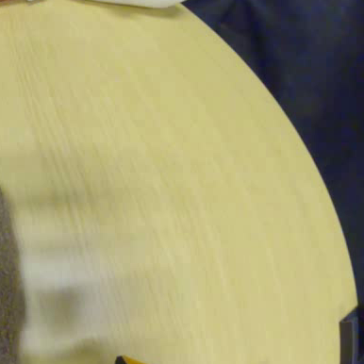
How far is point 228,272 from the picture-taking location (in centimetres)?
24.2

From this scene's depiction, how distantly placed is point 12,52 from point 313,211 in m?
0.382

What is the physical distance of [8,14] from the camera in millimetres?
295

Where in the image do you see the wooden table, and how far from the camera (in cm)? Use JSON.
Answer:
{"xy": [168, 197], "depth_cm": 24.7}

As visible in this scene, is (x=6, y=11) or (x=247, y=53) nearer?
(x=6, y=11)

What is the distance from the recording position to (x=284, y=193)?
1.045ft

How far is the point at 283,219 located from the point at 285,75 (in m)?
0.537

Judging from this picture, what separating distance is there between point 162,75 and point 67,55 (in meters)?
0.105

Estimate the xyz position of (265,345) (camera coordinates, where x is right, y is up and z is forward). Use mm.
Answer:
(91, -156, 231)

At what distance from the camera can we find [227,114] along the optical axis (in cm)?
33.7

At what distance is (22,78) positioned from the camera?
24.6 centimetres

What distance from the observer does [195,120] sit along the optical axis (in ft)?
1.007

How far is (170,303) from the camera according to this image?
207mm

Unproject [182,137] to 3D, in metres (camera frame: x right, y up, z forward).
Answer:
(0.002, 0.048, 0.287)

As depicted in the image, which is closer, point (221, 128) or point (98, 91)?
point (98, 91)

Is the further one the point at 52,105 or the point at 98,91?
the point at 98,91

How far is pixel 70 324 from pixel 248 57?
83.5 centimetres

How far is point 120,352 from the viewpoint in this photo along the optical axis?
0.571 feet
